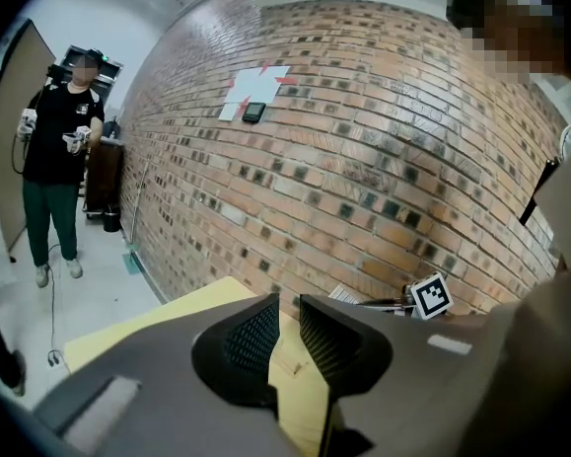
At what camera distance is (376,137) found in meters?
0.372

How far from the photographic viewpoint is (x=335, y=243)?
450 mm

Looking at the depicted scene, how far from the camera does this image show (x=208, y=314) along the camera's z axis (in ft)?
0.228

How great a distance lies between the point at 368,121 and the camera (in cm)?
37.3

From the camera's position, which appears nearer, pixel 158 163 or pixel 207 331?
pixel 207 331

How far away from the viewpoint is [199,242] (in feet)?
2.253

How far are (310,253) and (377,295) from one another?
263 mm

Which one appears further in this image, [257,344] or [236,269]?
[236,269]

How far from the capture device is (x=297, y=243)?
0.497m

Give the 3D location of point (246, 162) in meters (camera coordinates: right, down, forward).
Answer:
(-0.157, -0.262, 0.548)

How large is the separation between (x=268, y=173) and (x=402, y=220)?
0.467m

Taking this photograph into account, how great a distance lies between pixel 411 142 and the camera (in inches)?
13.03

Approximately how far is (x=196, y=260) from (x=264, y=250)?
0.432m

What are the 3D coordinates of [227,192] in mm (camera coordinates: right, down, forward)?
(-246, -150, 593)

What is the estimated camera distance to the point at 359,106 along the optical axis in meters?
0.375

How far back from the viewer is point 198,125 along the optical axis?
2.133 feet

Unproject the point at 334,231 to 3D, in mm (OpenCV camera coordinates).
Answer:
(154, 9, 448)

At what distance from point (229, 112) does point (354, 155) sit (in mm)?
596

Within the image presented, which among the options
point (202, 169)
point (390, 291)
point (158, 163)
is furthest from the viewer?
point (158, 163)

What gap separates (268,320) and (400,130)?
575mm

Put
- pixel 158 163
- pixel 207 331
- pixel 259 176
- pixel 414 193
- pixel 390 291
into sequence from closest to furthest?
1. pixel 207 331
2. pixel 414 193
3. pixel 390 291
4. pixel 259 176
5. pixel 158 163

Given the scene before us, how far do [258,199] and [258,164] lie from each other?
136 millimetres

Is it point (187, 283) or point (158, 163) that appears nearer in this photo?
point (187, 283)
